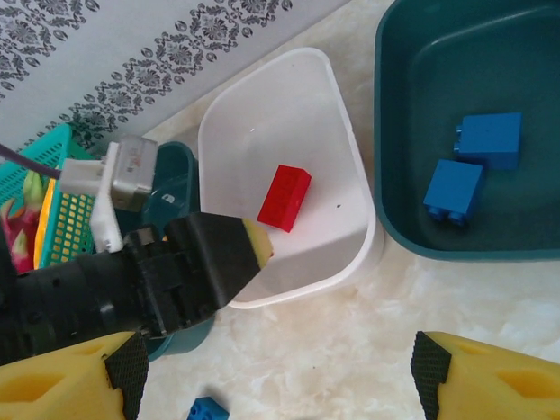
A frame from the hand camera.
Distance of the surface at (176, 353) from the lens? 35.5 cm.
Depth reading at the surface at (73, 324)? 17.9 cm.
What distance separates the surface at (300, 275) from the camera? 34.1 cm.
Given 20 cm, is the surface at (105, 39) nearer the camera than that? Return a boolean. False
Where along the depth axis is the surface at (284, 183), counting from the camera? 36.0 cm.
